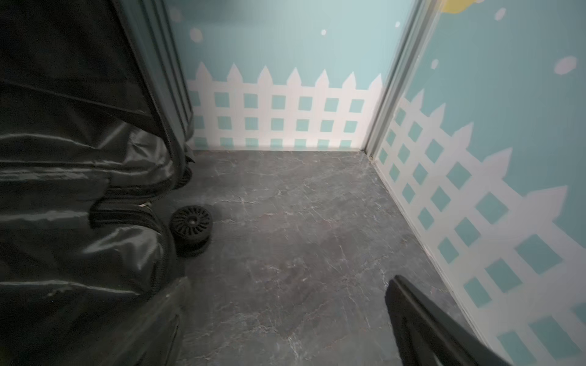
Input: The caster wheel at 190,226, left of the hand or right of it?
Output: left
Input: How far should the hand move laterally to line up with the suitcase at 96,131?
Output: Just about 9.5 inches to the left.
Input: Looking through the gripper camera, what's the vertical distance between the gripper's aim line and the suitcase at 96,131?
Output: I'd say 0.9 inches up.
Input: In gripper-forward terms, how far away is the suitcase at 96,131 from the tips?
Output: 7.4 inches from the fingertips.
Input: remaining TCP advance to the caster wheel at 190,226?
Output: Still 5.9 inches.
